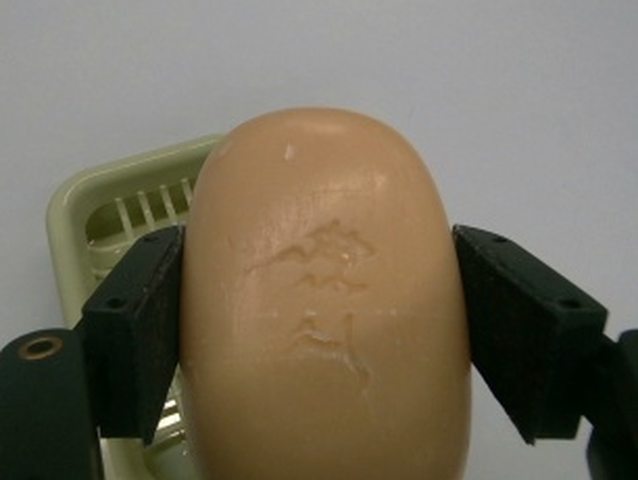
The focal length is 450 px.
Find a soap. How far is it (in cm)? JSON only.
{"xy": [324, 360], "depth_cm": 7.3}
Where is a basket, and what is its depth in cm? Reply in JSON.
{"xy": [126, 197], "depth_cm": 17.5}
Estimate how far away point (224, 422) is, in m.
0.074
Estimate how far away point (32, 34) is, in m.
0.241
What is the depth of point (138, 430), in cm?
7.0
